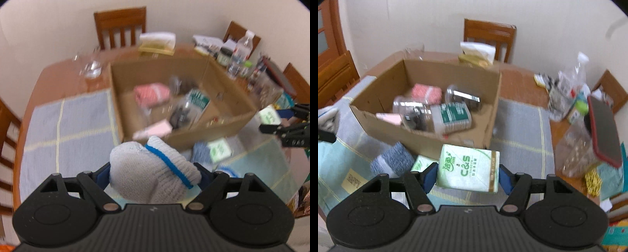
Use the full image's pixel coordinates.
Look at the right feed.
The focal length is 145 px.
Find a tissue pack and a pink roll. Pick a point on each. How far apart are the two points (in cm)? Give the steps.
Tissue pack: at (468, 170), depth ≈ 11.9 cm
Pink roll: at (426, 93), depth ≈ 36.1 cm
Difference in the image plane ≈ 17.5 cm
Depth difference = 36.1 − 11.9 = 24.2 cm
Distance = √(difference in the image plane² + depth difference²) = √(17.5² + 24.2²) = 29.9 cm
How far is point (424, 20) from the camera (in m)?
0.916
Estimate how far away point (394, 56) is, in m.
0.623
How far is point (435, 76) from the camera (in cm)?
37.1
